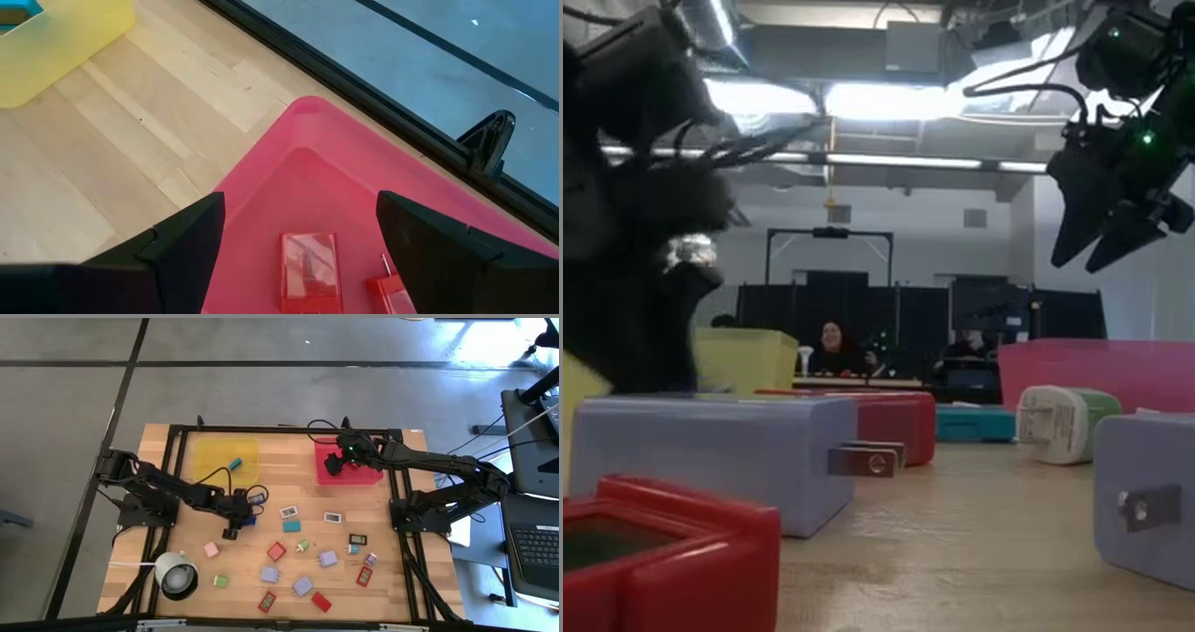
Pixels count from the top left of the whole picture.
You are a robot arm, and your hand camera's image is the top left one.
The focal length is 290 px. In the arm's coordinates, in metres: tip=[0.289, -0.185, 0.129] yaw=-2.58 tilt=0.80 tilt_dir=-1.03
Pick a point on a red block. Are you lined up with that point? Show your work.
Red block: pixel (308, 268)
Spot straight below the gripper: (289, 246)
Gap right in the picture: about 0.014 m
Gap up in the picture: about -0.016 m
Picture right, in the arm's axes = (cos(yaw), sin(yaw)) = (cos(-2.58), sin(-2.58)) = (-0.846, -0.533)
Picture up, in the arm's axes = (-sin(yaw), cos(yaw)) = (0.533, -0.846)
Move = gap right * picture right + gap up * picture up = 0.014 * (-0.846, -0.533) + (-0.016) * (0.533, -0.846) = (-0.020, 0.006) m
Target = tip + move = (0.289, -0.185) + (-0.020, 0.006) = (0.269, -0.179) m
Length of the move = sqrt((-0.020)^2 + 0.006^2) = 0.021 m
Lined up (within 0.02 m)? 0.021 >= 0.02, so no
